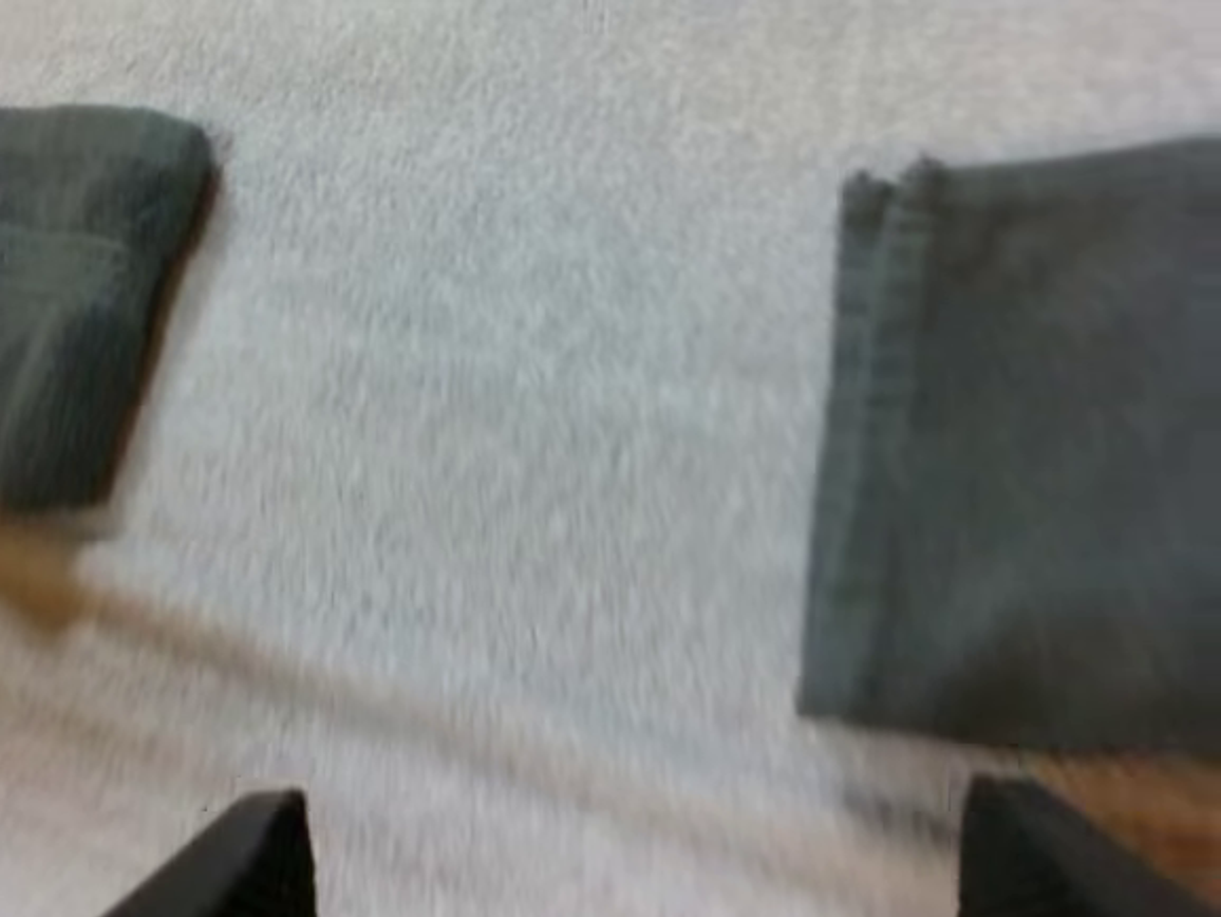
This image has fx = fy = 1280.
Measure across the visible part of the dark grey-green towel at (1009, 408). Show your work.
Real span ≈ 14.5 cm
Edge pixels: (1009, 165), (1009, 744)
Span in pixels = 744 - 165 = 579 px
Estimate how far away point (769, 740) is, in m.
0.326
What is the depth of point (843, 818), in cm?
31.4
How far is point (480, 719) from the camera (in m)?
0.364
